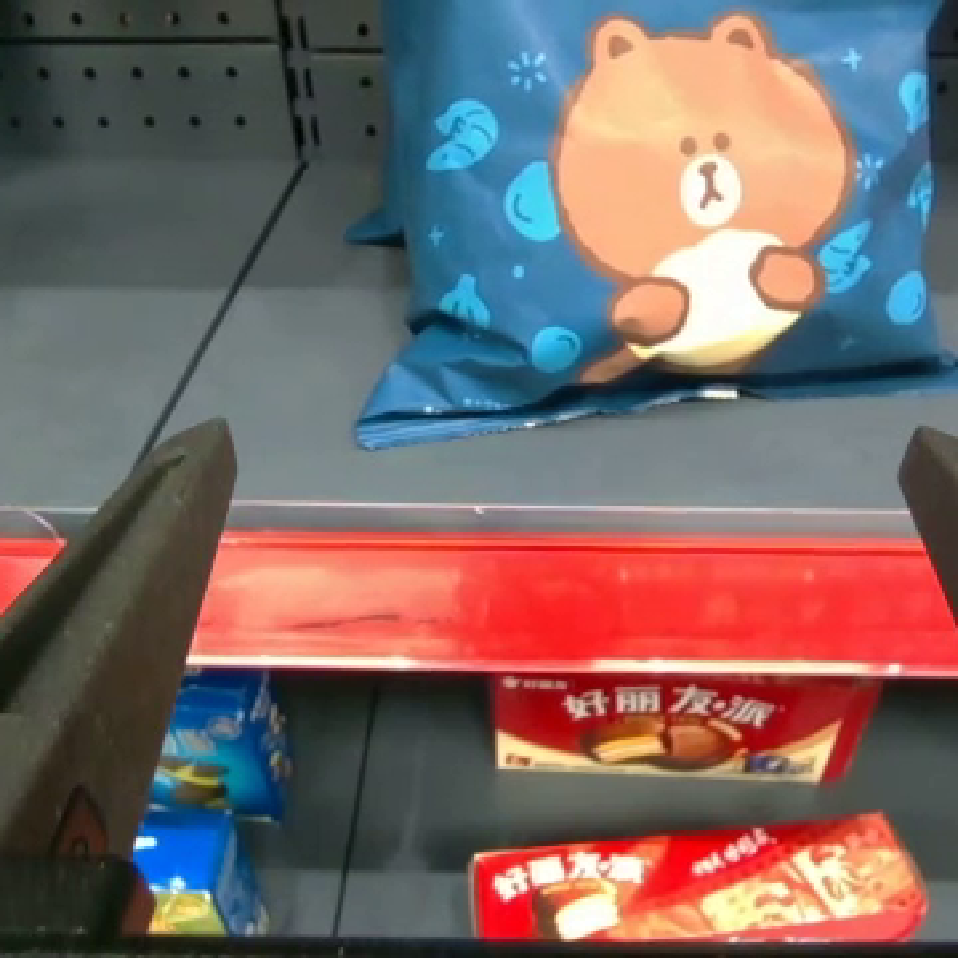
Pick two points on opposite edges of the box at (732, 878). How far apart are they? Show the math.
Real size ≈ 25.0 cm
Opposite edges: (472, 878), (919, 878)
Apparent size = 919 − 472 = 447 px
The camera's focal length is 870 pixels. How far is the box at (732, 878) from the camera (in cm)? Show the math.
Depth = focal length × real size ÷ apparent size = 870 × 25.0 ÷ 447 = 48.7 cm
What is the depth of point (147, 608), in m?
0.093
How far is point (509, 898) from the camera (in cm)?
48.1
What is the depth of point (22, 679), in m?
0.080
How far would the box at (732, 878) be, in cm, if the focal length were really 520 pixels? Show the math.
Depth = focal length × real size ÷ apparent size = 520 × 25.0 ÷ 447 = 29.1 cm
